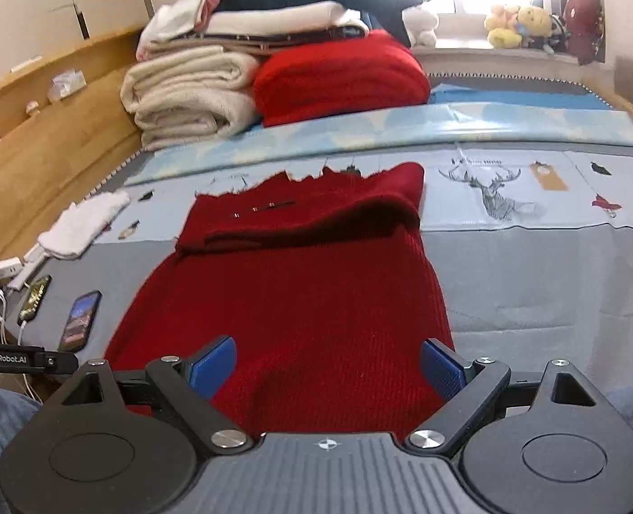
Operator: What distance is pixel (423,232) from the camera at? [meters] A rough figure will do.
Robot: roughly 0.53 m
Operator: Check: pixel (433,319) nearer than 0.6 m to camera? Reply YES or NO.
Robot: YES
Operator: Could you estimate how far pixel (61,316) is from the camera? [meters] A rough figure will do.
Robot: roughly 0.58 m
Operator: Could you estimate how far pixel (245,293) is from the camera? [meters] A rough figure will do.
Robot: roughly 0.49 m
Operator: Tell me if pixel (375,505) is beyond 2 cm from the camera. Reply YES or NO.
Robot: YES
